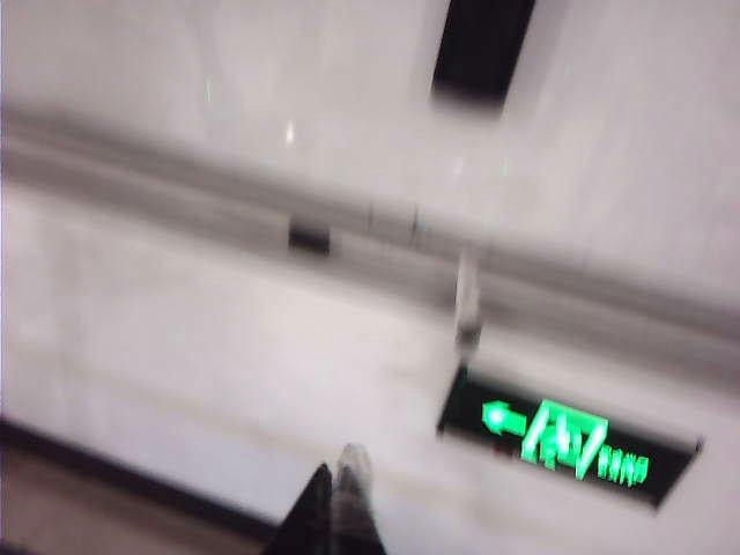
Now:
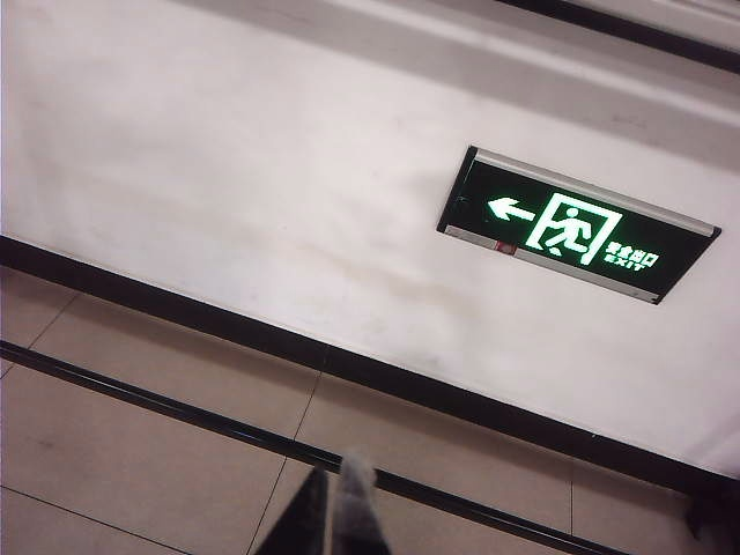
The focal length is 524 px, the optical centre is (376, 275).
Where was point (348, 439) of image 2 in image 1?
out of view
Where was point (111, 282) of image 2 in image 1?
[118, 472]
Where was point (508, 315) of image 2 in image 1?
[512, 515]
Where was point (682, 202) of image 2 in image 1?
[665, 413]
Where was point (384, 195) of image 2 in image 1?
[386, 397]
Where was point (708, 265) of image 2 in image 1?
[700, 471]
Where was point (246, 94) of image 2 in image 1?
[264, 310]
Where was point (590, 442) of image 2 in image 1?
out of view
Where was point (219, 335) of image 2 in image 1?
[218, 529]
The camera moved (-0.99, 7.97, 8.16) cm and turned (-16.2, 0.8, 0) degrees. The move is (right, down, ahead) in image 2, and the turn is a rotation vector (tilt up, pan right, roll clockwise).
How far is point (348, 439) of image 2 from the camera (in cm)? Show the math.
Match in image 1: out of view, so can't triangulate
Depth by eye ≈ 114.4 cm
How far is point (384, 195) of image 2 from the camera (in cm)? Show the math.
Match in image 1: (386, 397)
Lens distortion: small
With the camera's turn undone = (386, 397) rotated by (16.2, -0.8, 0) degrees = (378, 247)
Disparity in y = 247 - 195 = 52 px
Pixels from centre = 247 - 275 = -28 px
Depth = (focal length × move down - pixels from centre × move ahead) / disparity = (524 × 7.97 - (-28) × 8.16) / 52 = (4176.28 - (-228.48)) / 52 = 4404.76 / 52 = 84.7 cm
